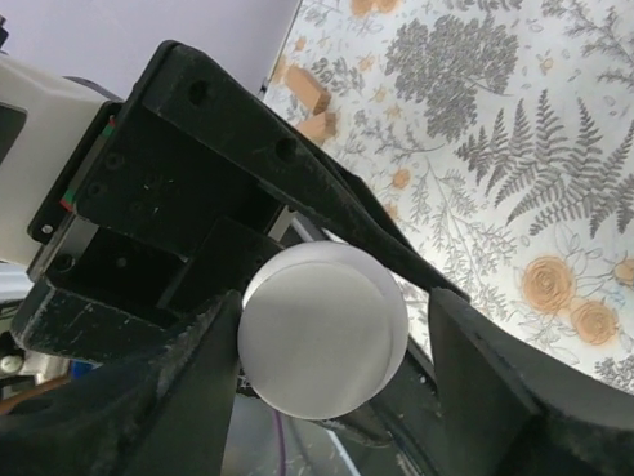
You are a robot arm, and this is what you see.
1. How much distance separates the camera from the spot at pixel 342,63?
0.596 metres
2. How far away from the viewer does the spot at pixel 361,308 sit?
0.136 metres
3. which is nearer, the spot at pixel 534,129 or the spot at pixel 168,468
the spot at pixel 168,468
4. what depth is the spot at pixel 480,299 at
0.424 metres
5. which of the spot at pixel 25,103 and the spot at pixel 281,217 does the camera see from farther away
the spot at pixel 281,217
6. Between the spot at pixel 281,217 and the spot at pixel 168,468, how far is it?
0.149 metres
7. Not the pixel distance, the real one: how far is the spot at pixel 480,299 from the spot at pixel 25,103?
0.348 metres
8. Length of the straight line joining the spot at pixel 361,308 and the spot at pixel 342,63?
0.504 metres
